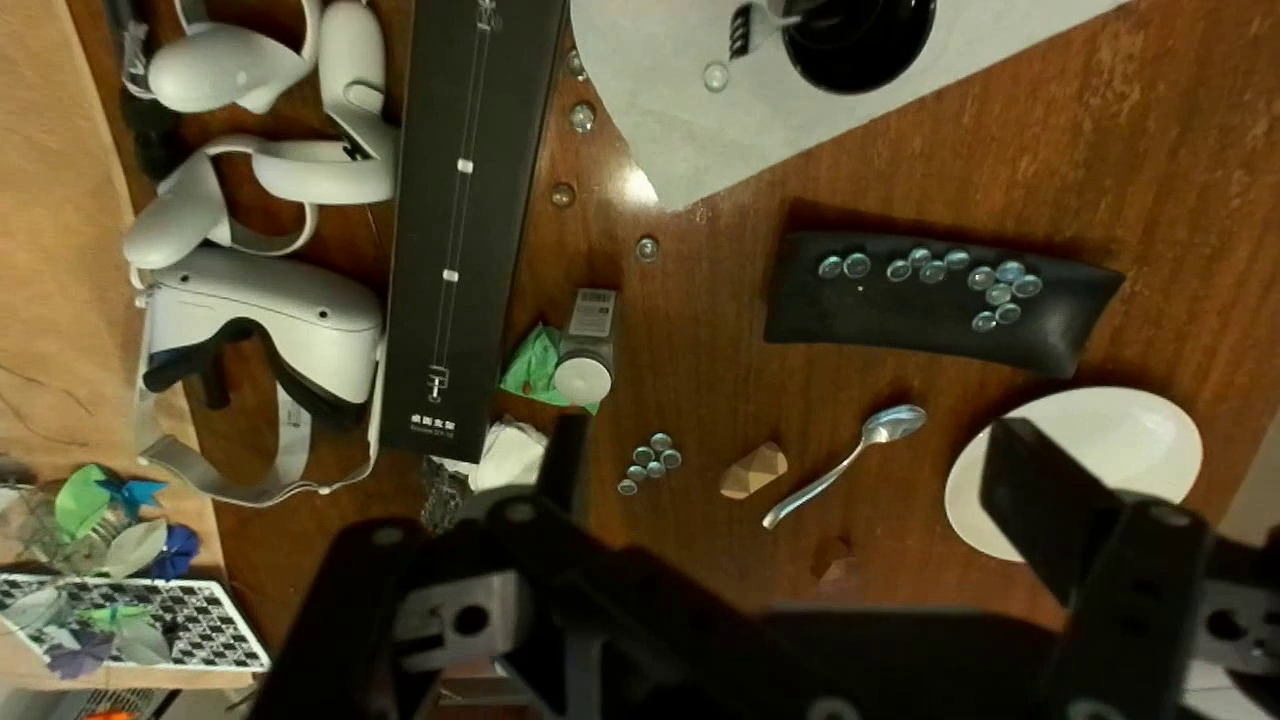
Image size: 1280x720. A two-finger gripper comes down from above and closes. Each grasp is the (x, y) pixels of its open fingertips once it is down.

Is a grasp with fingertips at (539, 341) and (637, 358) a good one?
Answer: Yes

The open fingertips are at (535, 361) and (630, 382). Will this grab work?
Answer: Yes

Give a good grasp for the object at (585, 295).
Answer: [[541, 372], [631, 335]]

